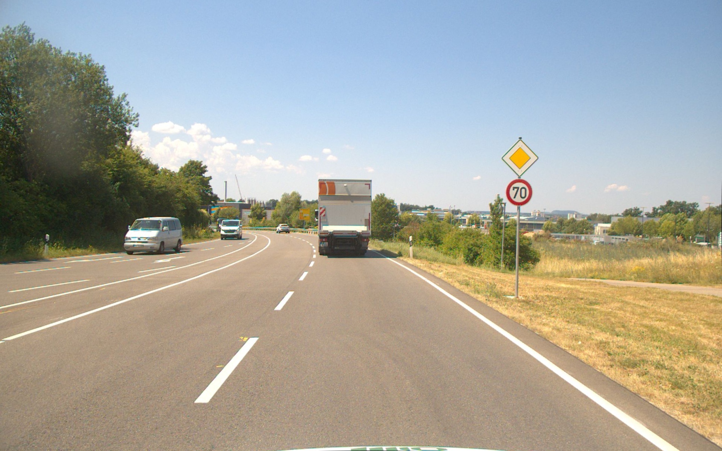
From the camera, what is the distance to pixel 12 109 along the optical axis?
31.5m

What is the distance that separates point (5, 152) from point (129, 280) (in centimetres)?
2557

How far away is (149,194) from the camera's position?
5287 cm

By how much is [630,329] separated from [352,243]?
20374mm

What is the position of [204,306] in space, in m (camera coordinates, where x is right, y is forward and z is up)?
(-2.99, 11.14, -1.48)

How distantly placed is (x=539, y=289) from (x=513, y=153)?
11.8 ft

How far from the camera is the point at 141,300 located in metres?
12.1

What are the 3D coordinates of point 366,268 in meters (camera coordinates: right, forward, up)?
(-0.01, 20.78, -1.53)

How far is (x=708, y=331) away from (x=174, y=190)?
55.5 meters

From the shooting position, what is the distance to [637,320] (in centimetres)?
1023

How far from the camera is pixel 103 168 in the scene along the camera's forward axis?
40.6m

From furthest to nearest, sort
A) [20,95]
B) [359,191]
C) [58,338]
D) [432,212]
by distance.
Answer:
[432,212]
[20,95]
[359,191]
[58,338]

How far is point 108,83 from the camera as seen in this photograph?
36.5 metres

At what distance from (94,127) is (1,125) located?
466cm

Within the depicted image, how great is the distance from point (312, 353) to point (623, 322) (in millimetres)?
5853

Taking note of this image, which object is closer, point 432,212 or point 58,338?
point 58,338

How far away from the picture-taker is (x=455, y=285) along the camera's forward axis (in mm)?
14972

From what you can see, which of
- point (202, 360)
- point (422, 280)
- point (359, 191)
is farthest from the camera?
point (359, 191)

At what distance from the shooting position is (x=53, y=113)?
1333 inches

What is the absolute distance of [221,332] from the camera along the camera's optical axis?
8469 millimetres

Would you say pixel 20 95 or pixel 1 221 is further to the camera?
pixel 20 95

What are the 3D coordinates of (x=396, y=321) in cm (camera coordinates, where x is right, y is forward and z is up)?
(46, 941, -148)

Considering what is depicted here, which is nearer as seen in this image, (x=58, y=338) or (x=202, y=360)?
(x=202, y=360)
